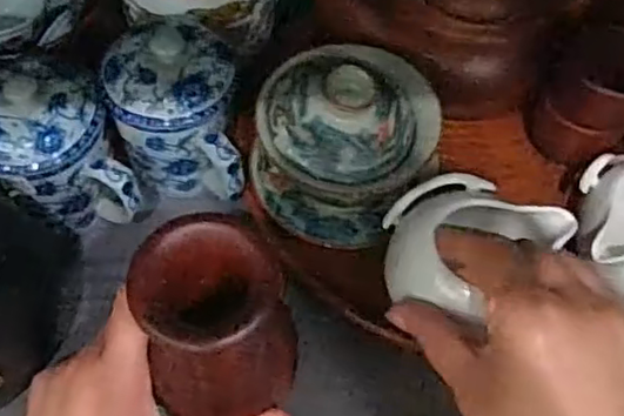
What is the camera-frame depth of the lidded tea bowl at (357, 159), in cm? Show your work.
Edge pixels: (347, 44), (348, 250)
True size across the view: about 11.8 cm
Size in pixels = sqrt((348 - 347)^2 + (250 - 44)^2) = 206 px
Focal length: about 750 px
Distance = focal length * true size / size in pixels = 750 * 11.8 / 206 = 43.0 cm
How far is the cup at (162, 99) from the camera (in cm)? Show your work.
Edge pixels: (171, 18), (171, 201)
True size across the view: about 11.0 cm
Size in pixels = 201 - 18 = 183 px
Distance = focal length * true size / size in pixels = 750 * 11.0 / 183 = 45.1 cm
